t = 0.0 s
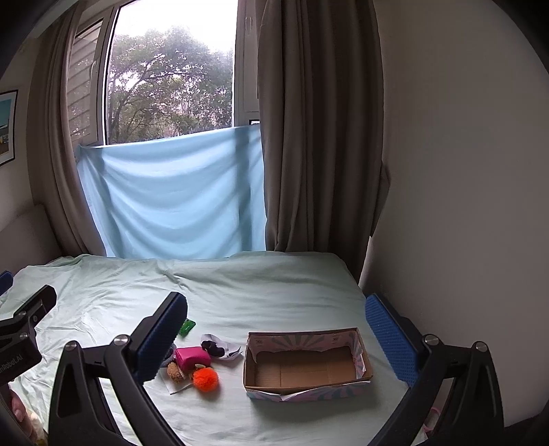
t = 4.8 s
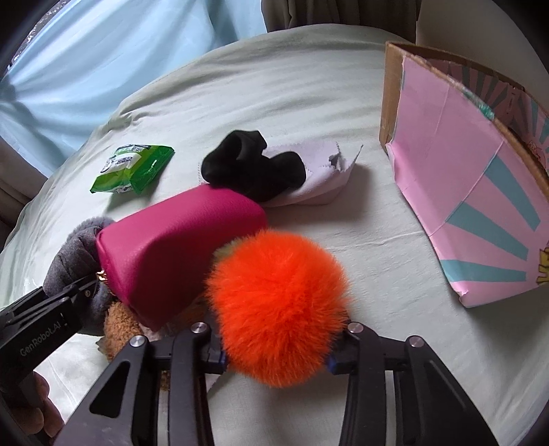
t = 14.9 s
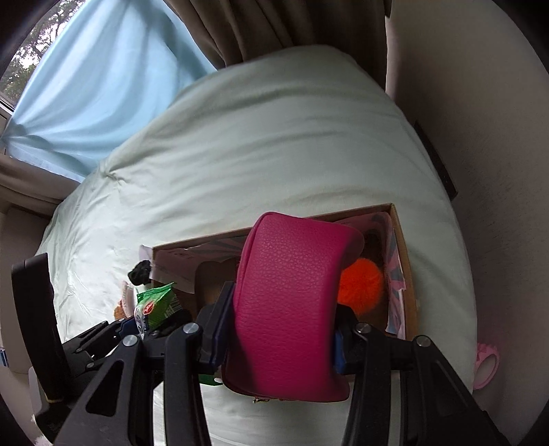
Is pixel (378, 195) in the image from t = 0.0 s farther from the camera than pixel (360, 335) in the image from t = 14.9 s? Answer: yep
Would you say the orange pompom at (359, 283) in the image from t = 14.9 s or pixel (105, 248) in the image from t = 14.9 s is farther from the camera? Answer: pixel (105, 248) in the image from t = 14.9 s
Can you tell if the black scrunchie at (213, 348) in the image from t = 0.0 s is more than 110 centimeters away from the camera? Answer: nope
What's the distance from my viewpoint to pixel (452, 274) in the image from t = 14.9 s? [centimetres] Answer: roughly 21.2 centimeters
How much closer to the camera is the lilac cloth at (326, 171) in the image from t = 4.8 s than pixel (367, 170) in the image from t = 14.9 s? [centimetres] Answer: 15.9 centimeters
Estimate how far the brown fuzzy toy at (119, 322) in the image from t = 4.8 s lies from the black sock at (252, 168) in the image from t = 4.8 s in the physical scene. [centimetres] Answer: roughly 13.3 centimeters
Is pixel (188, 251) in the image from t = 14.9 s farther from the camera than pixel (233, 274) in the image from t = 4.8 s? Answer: yep
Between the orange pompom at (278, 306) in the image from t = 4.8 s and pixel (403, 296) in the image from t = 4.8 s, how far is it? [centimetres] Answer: roughly 9.5 centimeters
